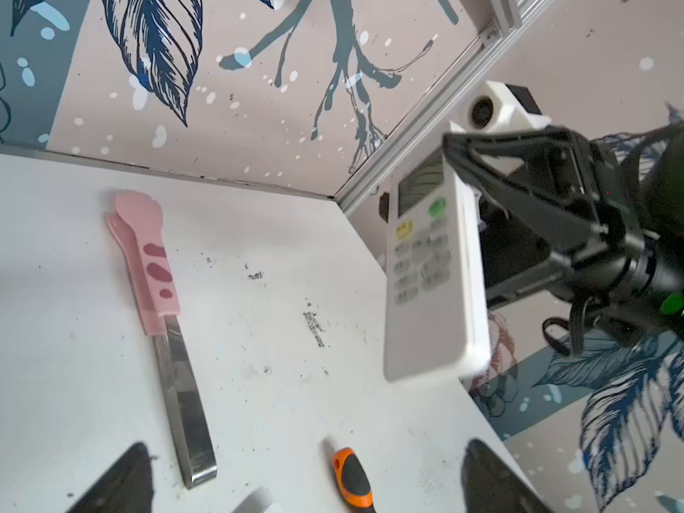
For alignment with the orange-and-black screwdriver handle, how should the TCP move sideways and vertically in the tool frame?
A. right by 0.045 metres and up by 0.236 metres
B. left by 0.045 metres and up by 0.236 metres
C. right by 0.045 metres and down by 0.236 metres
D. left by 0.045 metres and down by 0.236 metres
C
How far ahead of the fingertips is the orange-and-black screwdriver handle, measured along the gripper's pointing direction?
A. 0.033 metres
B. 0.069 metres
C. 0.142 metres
C
